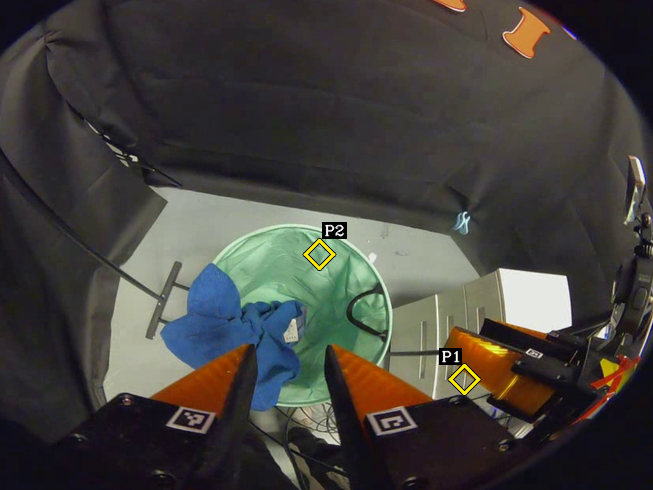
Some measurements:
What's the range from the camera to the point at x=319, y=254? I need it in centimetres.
About 56 cm
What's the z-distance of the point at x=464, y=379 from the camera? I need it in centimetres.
About 45 cm
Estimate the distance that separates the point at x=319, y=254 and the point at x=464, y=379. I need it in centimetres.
About 49 cm
